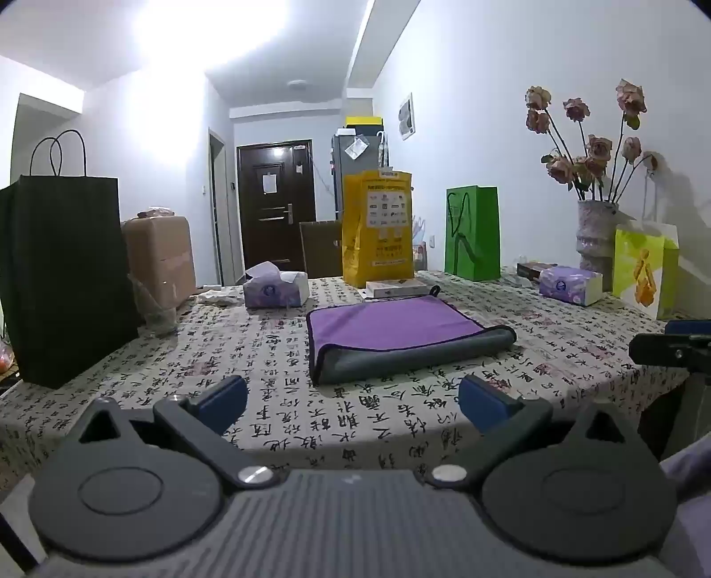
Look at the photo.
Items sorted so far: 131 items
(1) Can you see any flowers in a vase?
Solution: Yes, on the right
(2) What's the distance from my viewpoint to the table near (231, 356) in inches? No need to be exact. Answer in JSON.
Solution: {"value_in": 19}
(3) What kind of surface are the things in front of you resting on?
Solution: A table with a patterned cloth
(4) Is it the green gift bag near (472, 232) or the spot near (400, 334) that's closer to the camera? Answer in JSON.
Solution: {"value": "spot near (400, 334)"}
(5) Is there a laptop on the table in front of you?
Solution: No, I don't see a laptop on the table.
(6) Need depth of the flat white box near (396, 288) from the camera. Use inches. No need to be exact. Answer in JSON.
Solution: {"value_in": 30}
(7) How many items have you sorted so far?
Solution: I have sorted 131 items so far.
